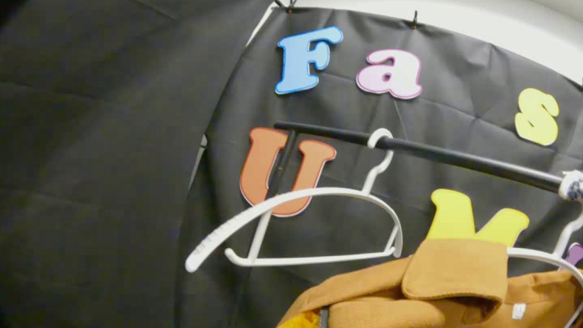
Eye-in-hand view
How far does the point at (422, 191) lie from the point of view of this shot?
Answer:
679 mm
Can you tell how far the point at (337, 126) is from the camera?
Answer:
844 mm
Find which of the point at (257, 65) and the point at (540, 199) lies farther from the camera.
Answer:
the point at (257, 65)
Does the point at (484, 13) lie beyond 400 mm of the camera? True or false?
Answer:
true
what depth is the point at (211, 69) at
Answer:
849 mm
Let me know the depth of the point at (408, 138).
Answer:
739 mm
How far off is the point at (422, 191) from the point at (257, 65)?
Answer:
801 mm
